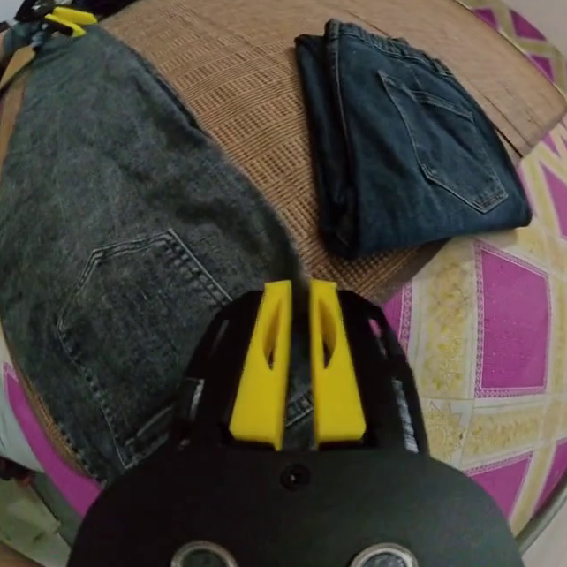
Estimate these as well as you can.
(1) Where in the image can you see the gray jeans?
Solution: (114, 189)
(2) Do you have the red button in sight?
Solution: No.
